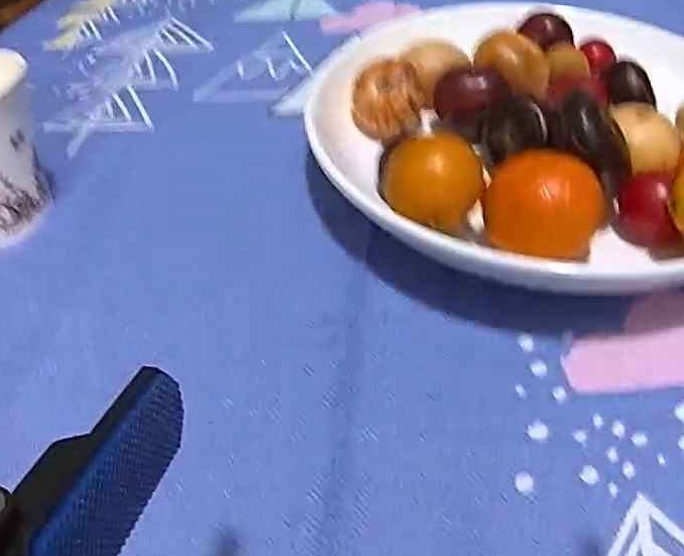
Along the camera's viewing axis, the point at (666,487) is 7 inches out.
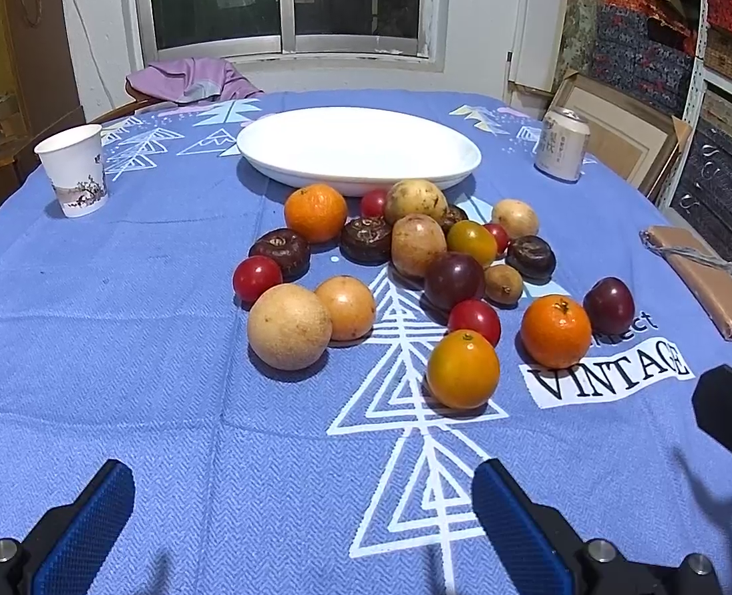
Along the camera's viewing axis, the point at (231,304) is 10 inches out.
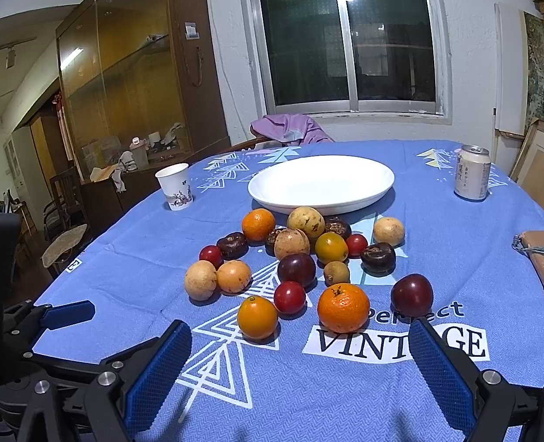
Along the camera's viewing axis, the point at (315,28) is 53 inches out.
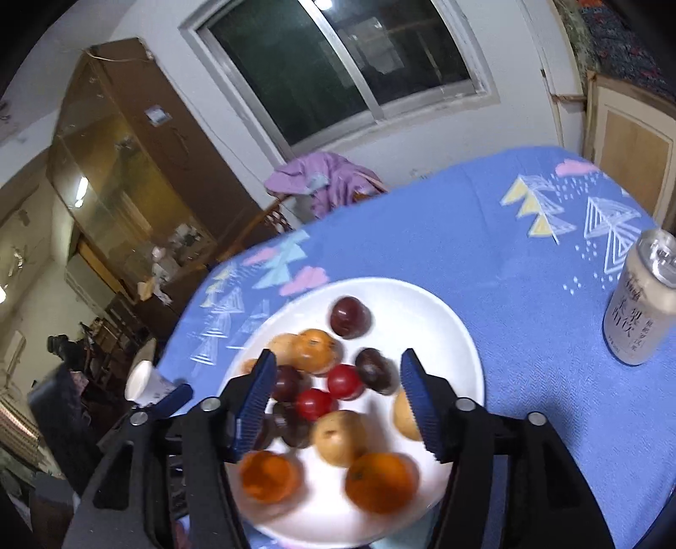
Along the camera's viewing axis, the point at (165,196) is 38 inches out.
